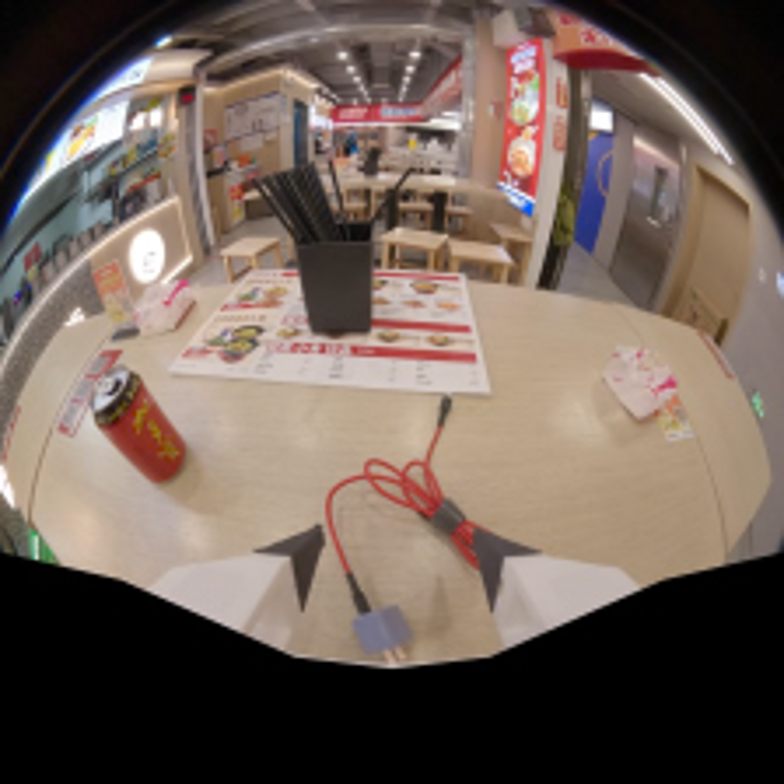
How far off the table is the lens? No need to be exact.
238 mm
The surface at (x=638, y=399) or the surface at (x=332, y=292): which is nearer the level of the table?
The surface at (x=638, y=399)
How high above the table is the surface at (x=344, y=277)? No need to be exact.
81 mm
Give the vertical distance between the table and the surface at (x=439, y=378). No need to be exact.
0 mm
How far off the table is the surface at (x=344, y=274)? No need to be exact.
85 mm
